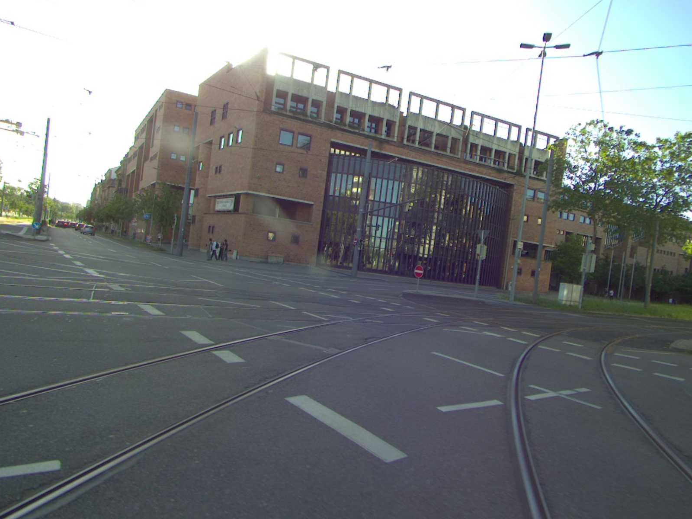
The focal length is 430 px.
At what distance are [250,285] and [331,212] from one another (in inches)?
1159

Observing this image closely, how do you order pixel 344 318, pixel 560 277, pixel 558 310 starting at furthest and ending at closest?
pixel 560 277, pixel 558 310, pixel 344 318

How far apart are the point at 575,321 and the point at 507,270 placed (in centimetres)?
3414

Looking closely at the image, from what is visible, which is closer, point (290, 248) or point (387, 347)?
point (387, 347)

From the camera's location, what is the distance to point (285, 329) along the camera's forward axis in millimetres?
8289

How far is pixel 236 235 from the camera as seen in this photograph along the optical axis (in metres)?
43.5

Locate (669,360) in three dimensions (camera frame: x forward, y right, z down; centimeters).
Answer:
(1032, 819, 244)

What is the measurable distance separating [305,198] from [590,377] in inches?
1525

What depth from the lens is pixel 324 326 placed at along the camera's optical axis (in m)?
9.25

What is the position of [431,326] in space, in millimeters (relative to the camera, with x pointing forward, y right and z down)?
(11328, 2301, 1745)

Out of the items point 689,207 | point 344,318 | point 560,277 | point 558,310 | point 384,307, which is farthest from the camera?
point 560,277

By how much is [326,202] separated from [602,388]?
4013 centimetres

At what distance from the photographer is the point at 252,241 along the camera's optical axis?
42.7m

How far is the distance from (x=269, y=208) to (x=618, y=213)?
1470 inches

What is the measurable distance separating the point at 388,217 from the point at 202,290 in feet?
110

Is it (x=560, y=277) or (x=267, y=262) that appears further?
(x=560, y=277)

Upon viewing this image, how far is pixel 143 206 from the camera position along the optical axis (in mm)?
53007

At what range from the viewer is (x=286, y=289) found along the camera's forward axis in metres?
16.5

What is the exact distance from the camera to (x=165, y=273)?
54.7ft

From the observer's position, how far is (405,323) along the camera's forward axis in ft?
36.9

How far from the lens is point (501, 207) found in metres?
51.5

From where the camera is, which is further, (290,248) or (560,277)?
(560,277)

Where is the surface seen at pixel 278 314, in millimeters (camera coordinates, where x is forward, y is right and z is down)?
(10119, -1589, 1243)
